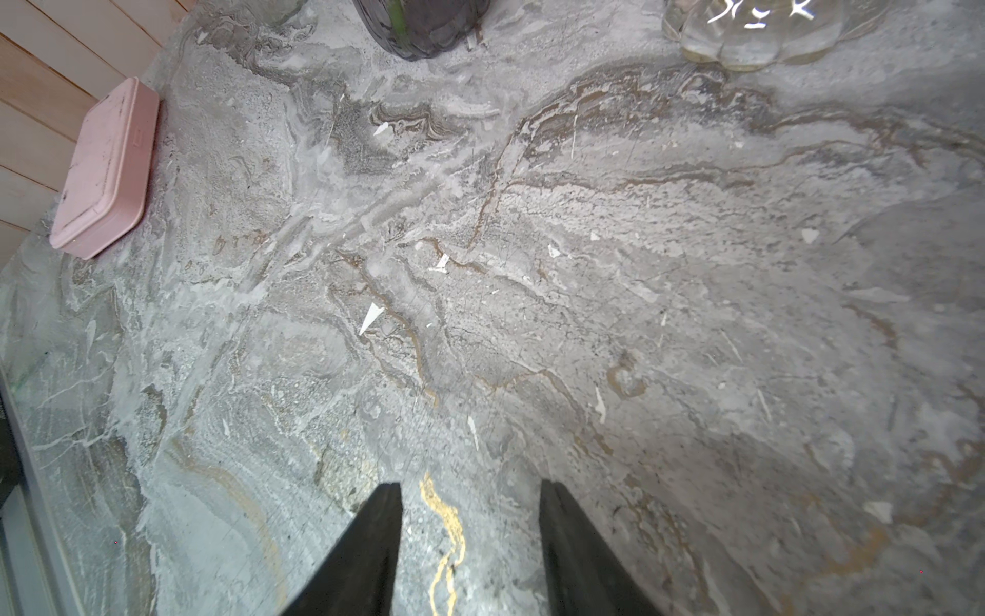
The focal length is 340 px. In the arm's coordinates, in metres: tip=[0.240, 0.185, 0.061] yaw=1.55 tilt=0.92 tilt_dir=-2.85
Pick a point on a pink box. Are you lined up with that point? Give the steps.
Pink box: at (100, 206)
Going straight down, the gripper lands at: (521, 486)
Gap right in the image ≈ -0.378 m
Gap up in the image ≈ 0.204 m
Image right, in the arm's axes = (cos(yaw), sin(yaw)) = (cos(1.55), sin(1.55)) = (0.021, 1.000)
Image up, in the arm's axes = (-sin(yaw), cos(yaw)) = (-1.000, 0.021)
Move = gap right × image right + gap up × image up = -0.378 × (0.021, 1.000) + 0.204 × (-1.000, 0.021) = (-0.212, -0.374) m
New position = tip + move = (0.240, 0.185) + (-0.212, -0.374) = (0.028, -0.189) m
Distance to move = √((-0.212)² + (-0.374)²) = 0.430 m
Lined up (within 0.02 m)? 0.430 ≥ 0.02, so no
